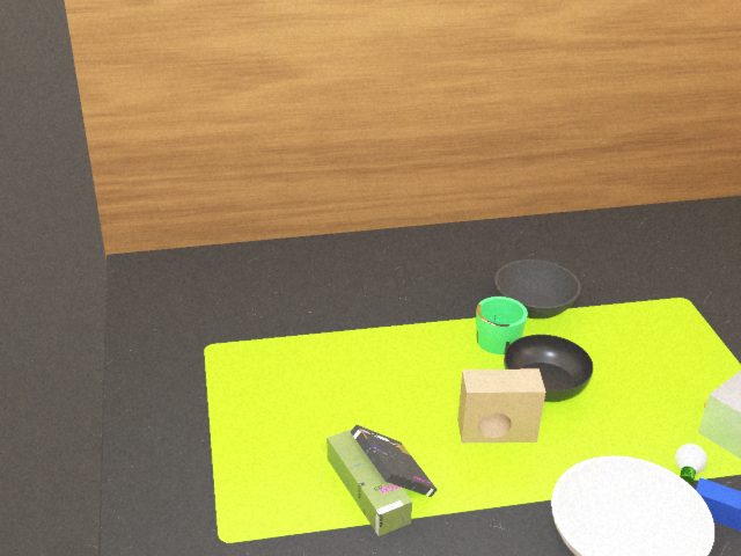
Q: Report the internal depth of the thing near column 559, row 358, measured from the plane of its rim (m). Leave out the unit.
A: 0.029
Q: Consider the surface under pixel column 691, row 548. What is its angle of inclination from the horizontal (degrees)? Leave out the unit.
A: 52
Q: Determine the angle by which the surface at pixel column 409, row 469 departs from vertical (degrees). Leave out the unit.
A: 48
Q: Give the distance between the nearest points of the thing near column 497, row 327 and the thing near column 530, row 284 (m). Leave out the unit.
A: 0.006
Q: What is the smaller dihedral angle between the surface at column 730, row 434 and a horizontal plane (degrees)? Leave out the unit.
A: 90
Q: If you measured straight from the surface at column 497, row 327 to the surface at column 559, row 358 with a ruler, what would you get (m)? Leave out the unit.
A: 0.081
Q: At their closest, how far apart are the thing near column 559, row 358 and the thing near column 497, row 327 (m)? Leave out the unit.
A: 0.012
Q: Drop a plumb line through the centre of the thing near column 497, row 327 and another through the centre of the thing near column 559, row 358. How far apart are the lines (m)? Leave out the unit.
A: 0.090
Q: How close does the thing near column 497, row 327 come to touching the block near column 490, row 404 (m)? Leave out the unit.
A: 0.106
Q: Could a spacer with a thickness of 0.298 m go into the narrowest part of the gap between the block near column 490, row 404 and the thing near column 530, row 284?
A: No.
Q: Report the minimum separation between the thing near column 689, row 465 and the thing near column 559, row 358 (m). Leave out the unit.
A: 0.117
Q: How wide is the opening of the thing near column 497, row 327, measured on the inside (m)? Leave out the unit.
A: 0.050
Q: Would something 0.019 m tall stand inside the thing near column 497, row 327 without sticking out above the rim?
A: Yes.
